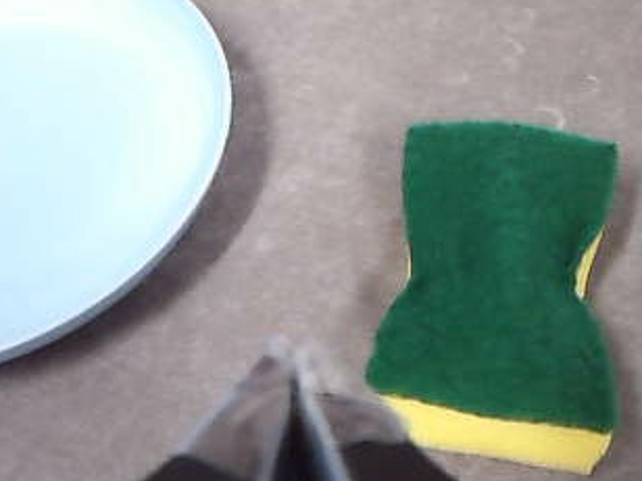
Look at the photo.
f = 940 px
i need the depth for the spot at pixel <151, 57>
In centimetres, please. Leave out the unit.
37.1

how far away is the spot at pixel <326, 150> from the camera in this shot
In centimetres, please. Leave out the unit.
35.2

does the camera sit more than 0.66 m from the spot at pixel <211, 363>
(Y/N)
N

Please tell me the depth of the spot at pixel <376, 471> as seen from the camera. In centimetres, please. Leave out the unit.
9.5

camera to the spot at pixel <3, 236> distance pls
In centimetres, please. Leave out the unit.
33.2

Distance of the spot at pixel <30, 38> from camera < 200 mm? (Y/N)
N

